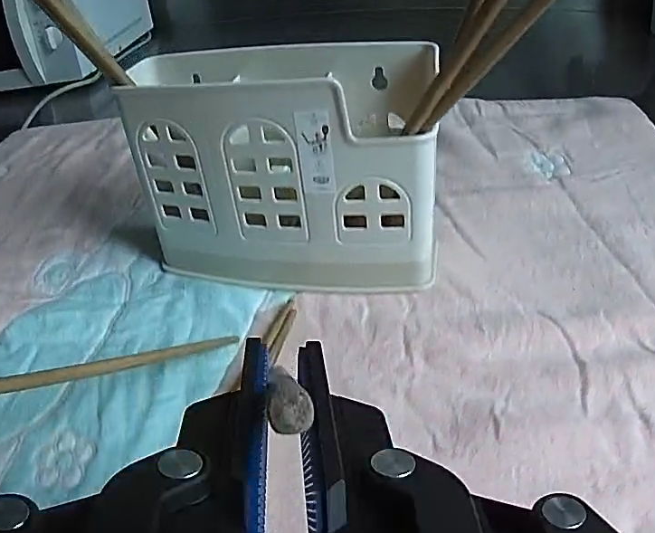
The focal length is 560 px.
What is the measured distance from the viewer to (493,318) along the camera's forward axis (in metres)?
0.329

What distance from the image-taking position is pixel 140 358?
327mm

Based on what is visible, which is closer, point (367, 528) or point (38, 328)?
point (367, 528)

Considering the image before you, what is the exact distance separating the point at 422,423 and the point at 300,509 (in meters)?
0.076

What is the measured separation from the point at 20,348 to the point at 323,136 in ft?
0.816

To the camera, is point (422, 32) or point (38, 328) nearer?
point (38, 328)

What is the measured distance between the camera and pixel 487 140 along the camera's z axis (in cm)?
51.0

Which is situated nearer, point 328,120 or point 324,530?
point 324,530

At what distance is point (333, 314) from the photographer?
348mm

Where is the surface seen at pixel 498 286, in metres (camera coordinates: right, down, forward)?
(0.112, 0.014, 0.355)

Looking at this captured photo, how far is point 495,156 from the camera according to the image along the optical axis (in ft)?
1.594

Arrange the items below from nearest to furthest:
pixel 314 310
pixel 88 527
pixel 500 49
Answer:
pixel 88 527 < pixel 500 49 < pixel 314 310

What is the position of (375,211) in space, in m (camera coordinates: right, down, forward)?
(0.029, -0.032, 0.327)

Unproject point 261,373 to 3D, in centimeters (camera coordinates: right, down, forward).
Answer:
(-1.3, 2.1, 10.9)

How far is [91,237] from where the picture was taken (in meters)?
0.443

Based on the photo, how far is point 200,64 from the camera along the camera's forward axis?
1.142ft

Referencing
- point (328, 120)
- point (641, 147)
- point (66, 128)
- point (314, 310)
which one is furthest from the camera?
point (66, 128)

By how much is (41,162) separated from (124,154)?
110 mm

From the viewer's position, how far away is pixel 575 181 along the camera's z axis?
1.448 ft

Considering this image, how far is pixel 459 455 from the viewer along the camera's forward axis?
0.262 m

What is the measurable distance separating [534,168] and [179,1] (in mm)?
908

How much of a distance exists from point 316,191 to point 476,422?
0.158 metres

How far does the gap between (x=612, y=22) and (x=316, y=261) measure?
0.908 metres
